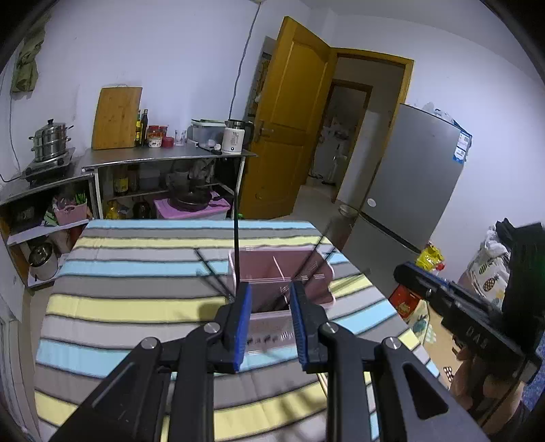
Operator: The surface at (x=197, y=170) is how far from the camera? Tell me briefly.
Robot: It's 1479 millimeters away.
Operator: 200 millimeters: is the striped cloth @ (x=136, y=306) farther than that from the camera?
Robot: yes
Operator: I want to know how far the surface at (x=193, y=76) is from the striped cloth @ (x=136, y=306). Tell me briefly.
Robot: Best guess: 1605 millimeters.
